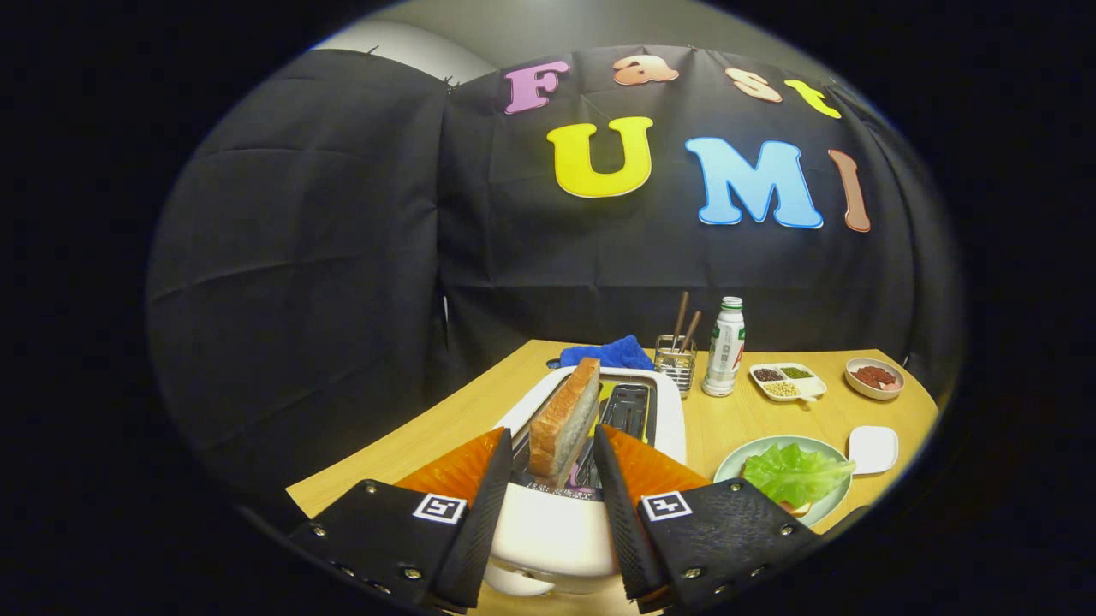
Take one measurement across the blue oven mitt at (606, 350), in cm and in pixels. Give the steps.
Physical span ≈ 16.1 cm
Edge pixels: (564, 349), (645, 352)
Apparent span = √((645 - 564)² + (352 - 349)²) = 81 px
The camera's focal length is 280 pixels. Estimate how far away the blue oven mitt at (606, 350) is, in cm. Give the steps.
Depth = focal length × physical span / apparent span = 280 × 16.1 / 81 = 55.7 cm
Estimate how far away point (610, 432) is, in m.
0.13
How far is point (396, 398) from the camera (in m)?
0.84
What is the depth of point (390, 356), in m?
0.83
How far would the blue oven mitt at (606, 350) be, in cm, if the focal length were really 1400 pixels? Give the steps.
Depth = focal length × physical span / apparent span = 1400 × 16.1 / 81 = 278.3 cm
